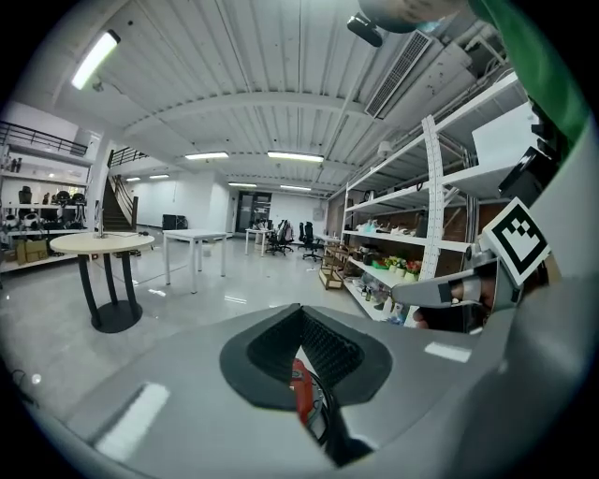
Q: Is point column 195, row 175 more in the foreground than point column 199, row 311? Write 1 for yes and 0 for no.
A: 0
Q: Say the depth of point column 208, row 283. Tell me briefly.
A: Estimated at 1.9 m.
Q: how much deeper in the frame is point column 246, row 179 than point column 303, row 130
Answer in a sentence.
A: It's 2.8 m farther away.
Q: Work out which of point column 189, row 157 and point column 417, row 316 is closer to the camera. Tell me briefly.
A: point column 417, row 316
